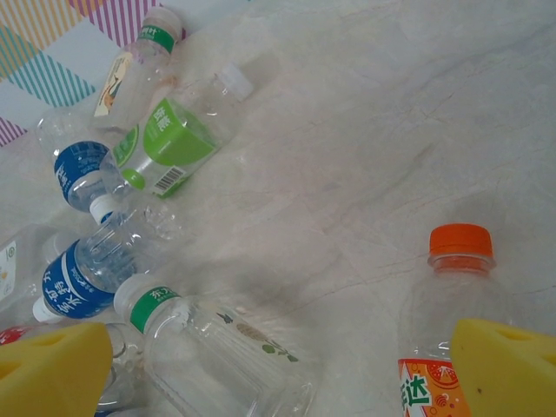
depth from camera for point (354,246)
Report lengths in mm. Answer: 234
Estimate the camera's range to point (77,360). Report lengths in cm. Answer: 7.9
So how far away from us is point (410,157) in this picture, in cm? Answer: 23.5
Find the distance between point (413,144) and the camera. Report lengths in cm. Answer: 23.7
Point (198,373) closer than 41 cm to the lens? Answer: yes
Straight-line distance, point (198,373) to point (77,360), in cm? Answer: 13.7
